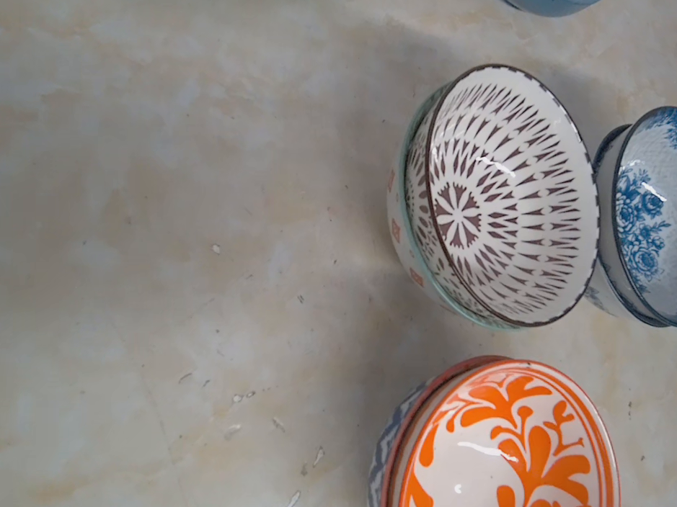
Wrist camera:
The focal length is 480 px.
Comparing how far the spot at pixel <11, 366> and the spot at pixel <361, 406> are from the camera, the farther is the spot at pixel <361, 406>.
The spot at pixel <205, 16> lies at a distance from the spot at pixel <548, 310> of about 210 mm.
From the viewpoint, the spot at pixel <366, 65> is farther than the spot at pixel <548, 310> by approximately 50 mm.
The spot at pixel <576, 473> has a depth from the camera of 228 mm.
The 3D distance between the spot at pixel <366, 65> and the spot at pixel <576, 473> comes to 227 mm.
